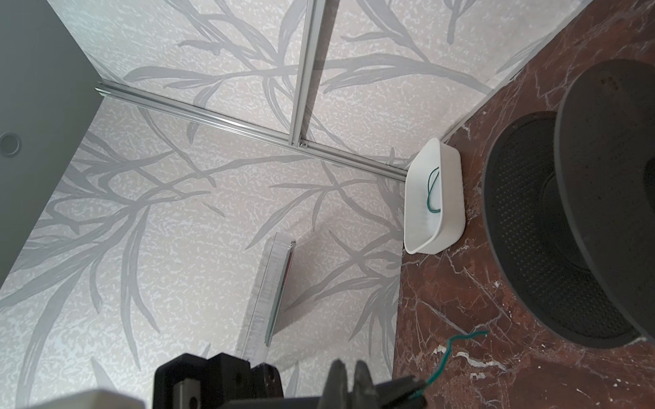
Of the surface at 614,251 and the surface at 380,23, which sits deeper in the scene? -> the surface at 380,23
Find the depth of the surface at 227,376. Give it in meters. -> 0.140 meters
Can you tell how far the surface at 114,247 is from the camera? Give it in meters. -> 0.747 meters
